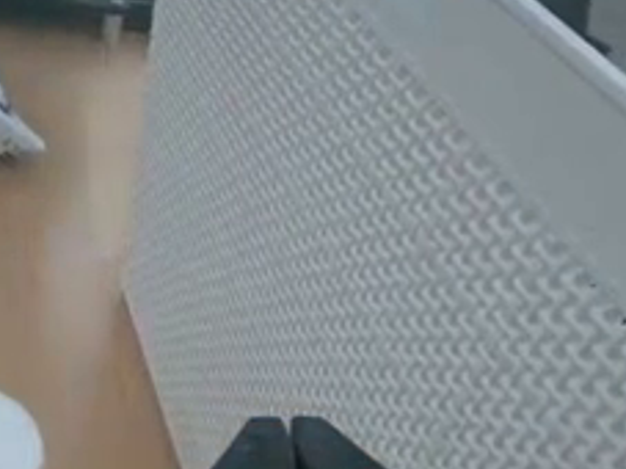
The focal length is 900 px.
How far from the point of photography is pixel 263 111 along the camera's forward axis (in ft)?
0.782

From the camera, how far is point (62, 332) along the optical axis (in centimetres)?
36.1

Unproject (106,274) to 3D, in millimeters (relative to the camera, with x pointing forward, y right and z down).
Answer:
(401, -96, 18)

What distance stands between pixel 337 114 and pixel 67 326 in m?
0.207

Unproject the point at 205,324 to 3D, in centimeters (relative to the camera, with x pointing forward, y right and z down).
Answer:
(29.0, -3.6, 3.0)

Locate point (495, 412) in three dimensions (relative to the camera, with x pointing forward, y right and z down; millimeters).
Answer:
(155, 31, 31)

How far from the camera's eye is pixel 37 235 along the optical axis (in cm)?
40.7

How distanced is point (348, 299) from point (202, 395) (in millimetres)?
113

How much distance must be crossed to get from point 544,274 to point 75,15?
0.504 metres

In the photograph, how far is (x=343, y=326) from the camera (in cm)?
20.3

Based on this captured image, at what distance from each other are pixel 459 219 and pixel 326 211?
0.168 feet

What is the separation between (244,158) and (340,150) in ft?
0.188

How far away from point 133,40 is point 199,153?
0.342m

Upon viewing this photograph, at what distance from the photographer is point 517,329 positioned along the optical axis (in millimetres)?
149

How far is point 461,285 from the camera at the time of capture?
0.162 metres

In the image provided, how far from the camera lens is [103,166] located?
468mm

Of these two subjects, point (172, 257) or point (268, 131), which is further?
point (172, 257)

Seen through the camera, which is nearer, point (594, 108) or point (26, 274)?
point (594, 108)

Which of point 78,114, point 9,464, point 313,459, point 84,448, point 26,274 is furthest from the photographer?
point 78,114

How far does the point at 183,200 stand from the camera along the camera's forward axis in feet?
0.996

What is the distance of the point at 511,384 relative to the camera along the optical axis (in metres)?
0.151

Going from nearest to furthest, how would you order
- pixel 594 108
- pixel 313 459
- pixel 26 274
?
pixel 313 459
pixel 594 108
pixel 26 274

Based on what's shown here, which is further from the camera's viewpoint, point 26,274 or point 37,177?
point 37,177
